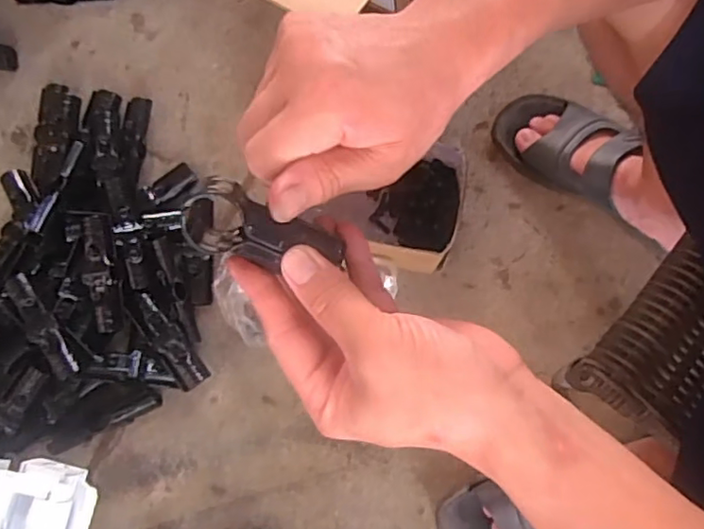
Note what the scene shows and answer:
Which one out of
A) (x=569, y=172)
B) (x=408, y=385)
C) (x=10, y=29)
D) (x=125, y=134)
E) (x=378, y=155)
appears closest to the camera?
(x=408, y=385)

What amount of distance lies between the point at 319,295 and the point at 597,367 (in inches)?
12.60

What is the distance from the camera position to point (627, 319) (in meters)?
0.510

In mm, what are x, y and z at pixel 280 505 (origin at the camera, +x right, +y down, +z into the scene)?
(-82, 278, 687)

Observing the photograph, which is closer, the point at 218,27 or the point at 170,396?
the point at 170,396

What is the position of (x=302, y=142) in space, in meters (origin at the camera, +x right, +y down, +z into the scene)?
(-0.023, -0.057, 0.279)

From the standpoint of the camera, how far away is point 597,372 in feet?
1.628

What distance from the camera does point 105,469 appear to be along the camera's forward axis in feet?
2.341

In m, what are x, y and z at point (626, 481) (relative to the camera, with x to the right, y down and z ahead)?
(0.126, 0.099, 0.264)

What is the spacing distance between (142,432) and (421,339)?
0.555 metres

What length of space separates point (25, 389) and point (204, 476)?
8.87 inches

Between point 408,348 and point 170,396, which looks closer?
point 408,348

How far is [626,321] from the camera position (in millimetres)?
509

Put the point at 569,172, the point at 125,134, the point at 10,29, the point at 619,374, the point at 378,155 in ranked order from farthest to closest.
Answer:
the point at 10,29 → the point at 125,134 → the point at 569,172 → the point at 619,374 → the point at 378,155

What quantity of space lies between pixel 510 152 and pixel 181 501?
0.582m

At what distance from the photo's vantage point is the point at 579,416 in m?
0.286

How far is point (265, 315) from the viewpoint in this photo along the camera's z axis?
29.4 centimetres

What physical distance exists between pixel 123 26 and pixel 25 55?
0.140 meters

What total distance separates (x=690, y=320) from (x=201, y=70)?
0.663m

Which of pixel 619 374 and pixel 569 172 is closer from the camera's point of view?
pixel 619 374

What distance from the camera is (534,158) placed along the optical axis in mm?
715

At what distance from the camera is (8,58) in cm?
83.2

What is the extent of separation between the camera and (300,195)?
28.2 centimetres
